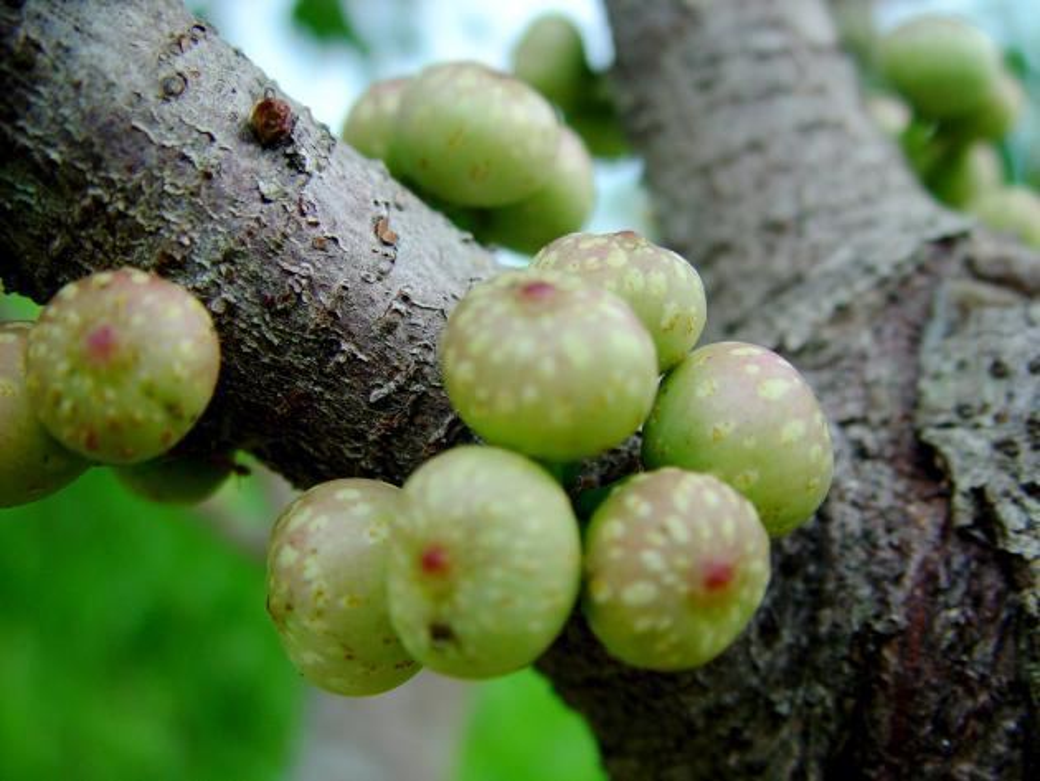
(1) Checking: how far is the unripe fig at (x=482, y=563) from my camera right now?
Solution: 7.7 cm.
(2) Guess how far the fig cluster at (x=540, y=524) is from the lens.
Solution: 7.7 cm.
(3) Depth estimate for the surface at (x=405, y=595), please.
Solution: 7.8 cm.
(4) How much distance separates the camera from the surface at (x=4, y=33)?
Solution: 8.5 cm.
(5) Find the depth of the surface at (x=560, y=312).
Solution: 7.9 cm.
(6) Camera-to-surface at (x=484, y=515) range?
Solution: 7.7 cm.
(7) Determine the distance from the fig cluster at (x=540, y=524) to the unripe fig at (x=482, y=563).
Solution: 0.4 cm.
